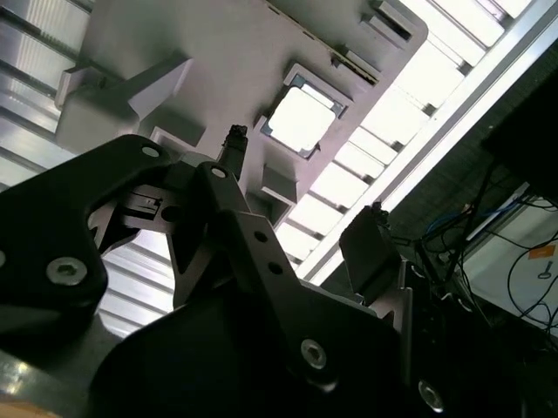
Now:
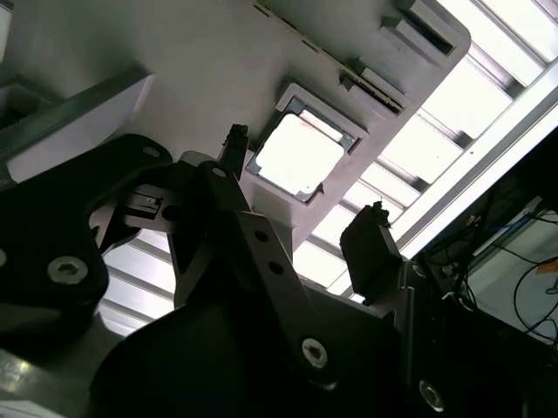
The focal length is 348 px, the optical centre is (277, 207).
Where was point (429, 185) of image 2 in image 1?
[404, 146]
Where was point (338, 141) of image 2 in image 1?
[330, 108]
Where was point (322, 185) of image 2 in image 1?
[319, 143]
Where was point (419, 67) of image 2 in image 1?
[390, 51]
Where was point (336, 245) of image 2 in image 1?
[332, 197]
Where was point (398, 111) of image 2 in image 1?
[374, 83]
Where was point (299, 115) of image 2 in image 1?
[301, 88]
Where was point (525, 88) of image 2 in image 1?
[472, 67]
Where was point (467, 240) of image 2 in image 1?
[462, 227]
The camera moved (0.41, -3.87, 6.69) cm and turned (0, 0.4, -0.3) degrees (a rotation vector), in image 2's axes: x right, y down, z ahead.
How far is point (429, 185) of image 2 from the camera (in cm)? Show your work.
Same point in image 1: (404, 146)
Lens distortion: small
Corrected for the turn = (404, 146) rotated by (0, -0.4, 0.3) degrees = (402, 147)
Parallax in y = 147 − 185 = -38 px
Pixels from centre = 147 − 207 = -60 px
Depth = (focal length × move down − pixels from centre × move ahead) / parallax = (348 × (-3.87) − (-60) × 6.69) / (-38) = (-1346.76 − (-401.4)) / (-38) = -945.36 / (-38) = 24.9 cm
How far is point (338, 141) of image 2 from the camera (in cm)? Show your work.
Same point in image 1: (330, 108)
Lens distortion: small
Corrected for the turn = (330, 108) rotated by (0, -0.4, 0.3) degrees = (328, 108)
Parallax in y = 108 − 141 = -33 px
Pixels from centre = 108 − 207 = -99 px
Depth = (focal length × move down − pixels from centre × move ahead) / parallax = (348 × (-3.87) − (-99) × 6.69) / (-33) = (-1346.76 − (-662.31)) / (-33) = -684.45 / (-33) = 20.7 cm
